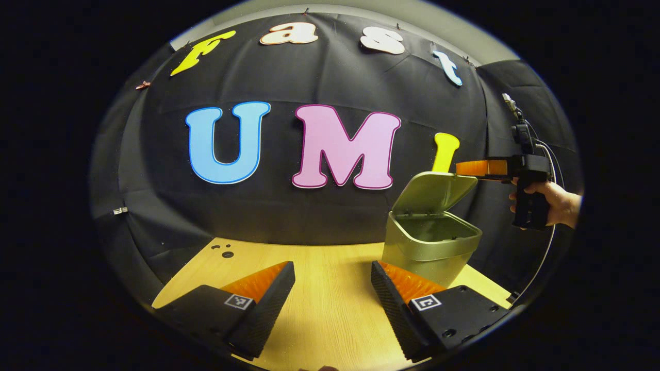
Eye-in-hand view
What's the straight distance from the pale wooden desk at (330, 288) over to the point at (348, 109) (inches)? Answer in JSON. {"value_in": 25.3}
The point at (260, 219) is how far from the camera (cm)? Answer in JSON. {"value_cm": 58.1}
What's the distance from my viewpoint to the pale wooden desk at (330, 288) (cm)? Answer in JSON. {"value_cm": 42.8}
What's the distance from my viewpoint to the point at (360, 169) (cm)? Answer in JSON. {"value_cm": 53.9}
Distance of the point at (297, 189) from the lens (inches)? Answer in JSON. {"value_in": 21.3}
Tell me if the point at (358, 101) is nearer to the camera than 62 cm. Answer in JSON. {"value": true}
